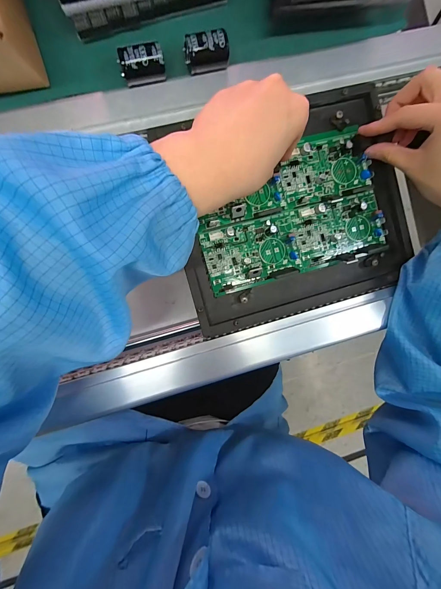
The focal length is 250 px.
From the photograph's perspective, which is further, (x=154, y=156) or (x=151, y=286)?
(x=151, y=286)

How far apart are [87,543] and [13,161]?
0.266 m

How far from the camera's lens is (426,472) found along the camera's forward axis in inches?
10.10

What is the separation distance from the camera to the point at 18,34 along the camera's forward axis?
0.216 m

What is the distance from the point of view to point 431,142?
0.760 ft

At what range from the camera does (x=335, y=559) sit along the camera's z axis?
21.2 cm

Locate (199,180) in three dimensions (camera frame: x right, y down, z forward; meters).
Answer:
(-0.013, -0.072, 0.160)

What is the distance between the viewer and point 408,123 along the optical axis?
0.798 ft

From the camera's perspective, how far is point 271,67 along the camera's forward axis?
0.939ft

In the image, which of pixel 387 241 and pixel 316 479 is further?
pixel 387 241

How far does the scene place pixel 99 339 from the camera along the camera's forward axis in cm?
17.8

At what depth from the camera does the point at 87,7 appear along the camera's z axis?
0.230 metres

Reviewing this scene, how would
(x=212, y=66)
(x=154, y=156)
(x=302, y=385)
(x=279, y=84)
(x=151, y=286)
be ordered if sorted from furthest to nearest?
(x=302, y=385)
(x=151, y=286)
(x=212, y=66)
(x=279, y=84)
(x=154, y=156)

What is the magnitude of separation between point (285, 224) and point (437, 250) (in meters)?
0.156

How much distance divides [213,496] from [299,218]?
1.123 ft

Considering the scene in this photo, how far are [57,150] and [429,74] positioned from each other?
323 mm

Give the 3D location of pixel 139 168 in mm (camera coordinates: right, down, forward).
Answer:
(-43, -68, 136)

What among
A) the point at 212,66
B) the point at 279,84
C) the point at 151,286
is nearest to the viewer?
the point at 279,84

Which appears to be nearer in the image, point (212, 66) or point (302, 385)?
point (212, 66)

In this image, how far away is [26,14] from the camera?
0.241 metres

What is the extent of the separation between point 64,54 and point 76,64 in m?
0.012

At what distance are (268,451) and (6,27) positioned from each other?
19.66 inches

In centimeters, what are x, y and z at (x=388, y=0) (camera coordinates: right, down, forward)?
(17.1, -29.9, 25.8)
